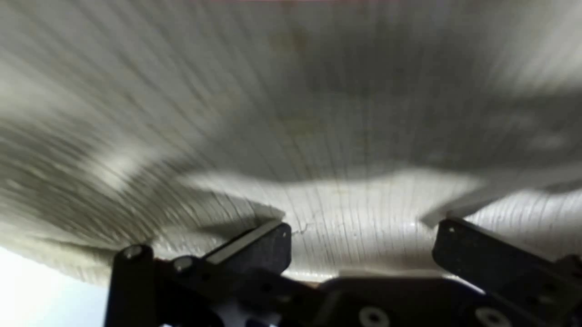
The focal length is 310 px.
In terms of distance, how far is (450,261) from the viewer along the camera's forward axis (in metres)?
0.13

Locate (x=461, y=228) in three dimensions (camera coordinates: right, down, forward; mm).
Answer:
(70, 26, 124)

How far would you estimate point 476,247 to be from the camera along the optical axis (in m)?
0.12

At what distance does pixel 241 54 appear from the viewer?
77 mm

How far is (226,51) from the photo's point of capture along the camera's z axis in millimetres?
76

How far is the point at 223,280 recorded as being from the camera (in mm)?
89

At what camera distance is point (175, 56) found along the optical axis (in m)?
0.08

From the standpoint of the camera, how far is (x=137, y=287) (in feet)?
0.28

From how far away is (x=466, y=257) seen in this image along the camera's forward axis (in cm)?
12.3

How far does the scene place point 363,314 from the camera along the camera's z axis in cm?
7.0
